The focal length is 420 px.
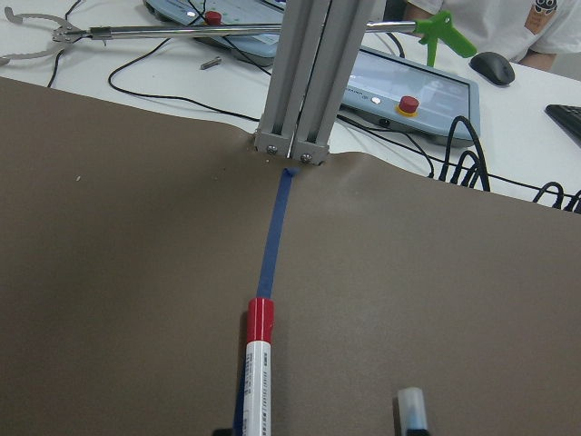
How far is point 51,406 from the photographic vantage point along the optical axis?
221 millimetres

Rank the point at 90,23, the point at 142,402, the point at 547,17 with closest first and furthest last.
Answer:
the point at 142,402 < the point at 90,23 < the point at 547,17

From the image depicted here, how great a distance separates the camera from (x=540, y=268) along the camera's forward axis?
0.37m

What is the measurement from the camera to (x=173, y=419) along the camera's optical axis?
0.23 m

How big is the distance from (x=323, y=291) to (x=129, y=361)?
0.450ft

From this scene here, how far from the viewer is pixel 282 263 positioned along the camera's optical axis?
317mm

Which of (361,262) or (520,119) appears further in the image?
(520,119)

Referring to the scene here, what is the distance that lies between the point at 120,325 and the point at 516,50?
1.33m

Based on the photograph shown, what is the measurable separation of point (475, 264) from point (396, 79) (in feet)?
1.58

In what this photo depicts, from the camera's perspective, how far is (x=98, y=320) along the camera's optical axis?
0.26m

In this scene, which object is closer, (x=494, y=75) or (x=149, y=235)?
(x=149, y=235)

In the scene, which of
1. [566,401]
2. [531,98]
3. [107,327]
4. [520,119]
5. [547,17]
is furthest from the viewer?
[547,17]

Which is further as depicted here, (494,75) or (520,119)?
(494,75)

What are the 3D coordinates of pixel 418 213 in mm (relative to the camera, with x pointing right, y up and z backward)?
(119, 5, -390)

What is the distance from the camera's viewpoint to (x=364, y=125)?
0.67 m

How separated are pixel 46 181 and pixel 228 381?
0.21 meters

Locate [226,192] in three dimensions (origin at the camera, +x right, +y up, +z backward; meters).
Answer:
(-0.054, 0.023, -0.356)

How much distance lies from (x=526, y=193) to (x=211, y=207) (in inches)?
20.36

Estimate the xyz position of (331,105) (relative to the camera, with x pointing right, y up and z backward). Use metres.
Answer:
(0.035, 0.096, -0.356)

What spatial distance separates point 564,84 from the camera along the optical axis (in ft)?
3.25

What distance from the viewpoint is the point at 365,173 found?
1.337 ft

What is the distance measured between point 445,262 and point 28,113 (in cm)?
38.5

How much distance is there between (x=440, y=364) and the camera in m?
0.29
